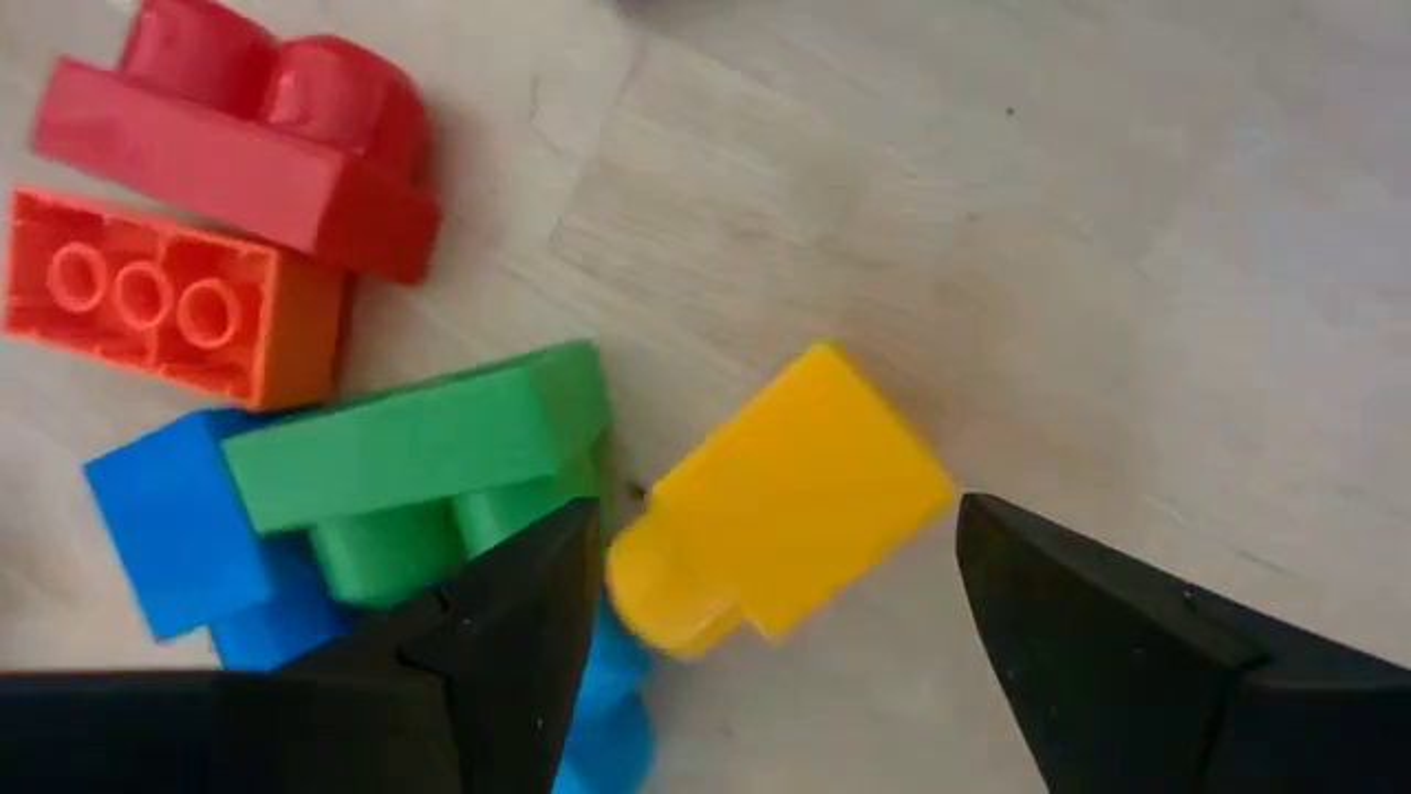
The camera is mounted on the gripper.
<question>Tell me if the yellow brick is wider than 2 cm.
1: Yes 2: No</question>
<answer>1</answer>
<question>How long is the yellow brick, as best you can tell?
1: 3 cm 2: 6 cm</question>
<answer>2</answer>
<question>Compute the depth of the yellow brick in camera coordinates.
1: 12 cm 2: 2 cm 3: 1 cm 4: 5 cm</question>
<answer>1</answer>
